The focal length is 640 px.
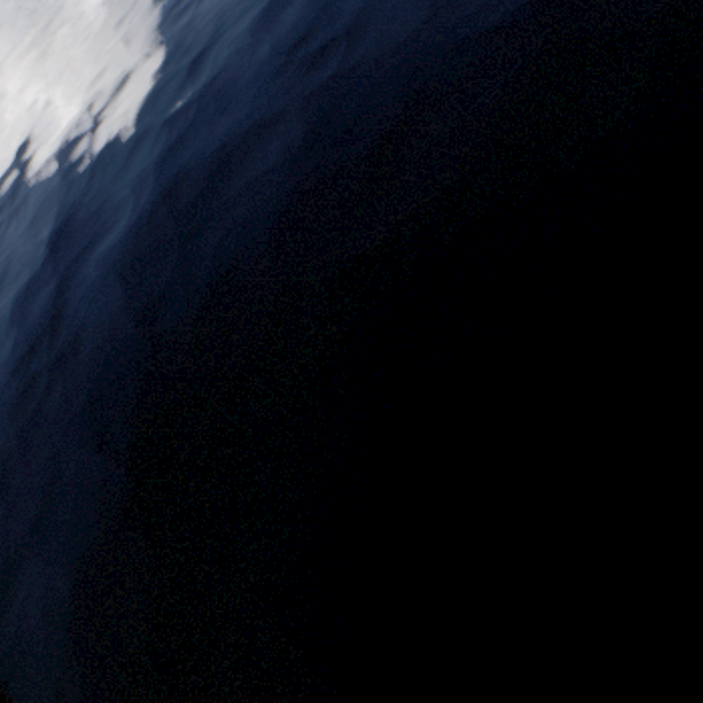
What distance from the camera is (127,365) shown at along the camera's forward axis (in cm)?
2474

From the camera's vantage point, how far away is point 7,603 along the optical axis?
2210 centimetres

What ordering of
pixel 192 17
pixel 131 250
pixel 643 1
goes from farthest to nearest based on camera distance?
pixel 192 17 > pixel 131 250 > pixel 643 1

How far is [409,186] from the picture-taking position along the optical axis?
20.3m

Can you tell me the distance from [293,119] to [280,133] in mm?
777

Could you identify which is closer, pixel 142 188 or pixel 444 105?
pixel 444 105

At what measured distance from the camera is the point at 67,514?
2245 centimetres

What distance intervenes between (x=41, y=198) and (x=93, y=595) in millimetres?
29876

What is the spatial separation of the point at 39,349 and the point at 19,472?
6.75m

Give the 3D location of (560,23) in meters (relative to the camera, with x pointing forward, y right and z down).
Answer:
(19.72, 6.37, -10.13)

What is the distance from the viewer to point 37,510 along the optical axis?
2366 cm

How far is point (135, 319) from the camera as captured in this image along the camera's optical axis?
2603 centimetres

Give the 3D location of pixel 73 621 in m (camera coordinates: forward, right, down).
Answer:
(19.74, -8.57, 8.21)

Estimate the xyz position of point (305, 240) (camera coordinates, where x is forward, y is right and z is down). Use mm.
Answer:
(22015, -1655, -3894)

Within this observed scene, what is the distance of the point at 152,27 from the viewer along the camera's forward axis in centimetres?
4408

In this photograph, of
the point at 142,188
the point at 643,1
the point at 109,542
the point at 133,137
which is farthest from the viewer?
the point at 133,137

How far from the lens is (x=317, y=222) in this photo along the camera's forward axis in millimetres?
22113

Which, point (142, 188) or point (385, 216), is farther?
point (142, 188)

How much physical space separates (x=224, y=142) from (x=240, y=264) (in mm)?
8693

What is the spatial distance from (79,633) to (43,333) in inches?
636

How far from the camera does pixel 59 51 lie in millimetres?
57836

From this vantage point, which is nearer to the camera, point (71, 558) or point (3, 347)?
point (71, 558)

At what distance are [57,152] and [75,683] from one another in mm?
36434
